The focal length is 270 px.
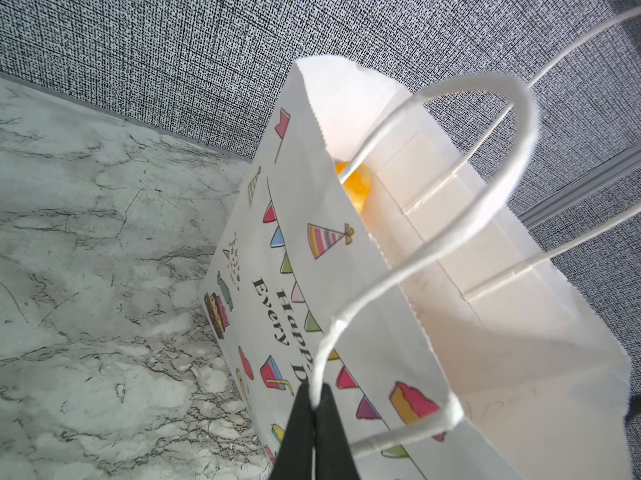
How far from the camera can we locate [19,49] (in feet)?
1.05

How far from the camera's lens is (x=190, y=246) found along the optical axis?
13.03 inches

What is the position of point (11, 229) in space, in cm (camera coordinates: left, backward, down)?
(29.6, -24.4, -1.0)

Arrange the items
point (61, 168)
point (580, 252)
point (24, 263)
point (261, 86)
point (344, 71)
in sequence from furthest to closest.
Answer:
1. point (580, 252)
2. point (261, 86)
3. point (61, 168)
4. point (24, 263)
5. point (344, 71)

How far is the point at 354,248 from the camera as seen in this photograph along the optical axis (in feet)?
0.31

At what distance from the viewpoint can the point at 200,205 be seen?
0.37 metres

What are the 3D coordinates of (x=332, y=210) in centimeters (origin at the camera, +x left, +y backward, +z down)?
(-0.4, -10.2, -1.0)

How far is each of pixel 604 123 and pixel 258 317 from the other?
2.596 feet

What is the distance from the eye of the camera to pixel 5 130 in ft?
0.93

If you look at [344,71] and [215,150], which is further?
[215,150]

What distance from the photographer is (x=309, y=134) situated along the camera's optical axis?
111 mm

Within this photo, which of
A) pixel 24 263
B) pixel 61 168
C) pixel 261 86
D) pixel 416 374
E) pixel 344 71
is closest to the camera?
pixel 416 374

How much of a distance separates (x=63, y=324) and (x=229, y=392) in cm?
16.3

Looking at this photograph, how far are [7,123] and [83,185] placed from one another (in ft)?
0.33

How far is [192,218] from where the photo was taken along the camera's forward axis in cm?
35.2

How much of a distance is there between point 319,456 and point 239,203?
0.15 meters

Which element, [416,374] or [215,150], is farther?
[215,150]

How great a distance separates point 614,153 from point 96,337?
1.02 metres

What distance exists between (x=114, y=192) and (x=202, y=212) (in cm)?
10.1

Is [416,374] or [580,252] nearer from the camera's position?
[416,374]

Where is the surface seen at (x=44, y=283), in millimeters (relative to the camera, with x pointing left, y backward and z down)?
(256, -237, 38)

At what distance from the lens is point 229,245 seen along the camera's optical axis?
0.677 feet

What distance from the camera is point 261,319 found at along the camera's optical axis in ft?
0.59
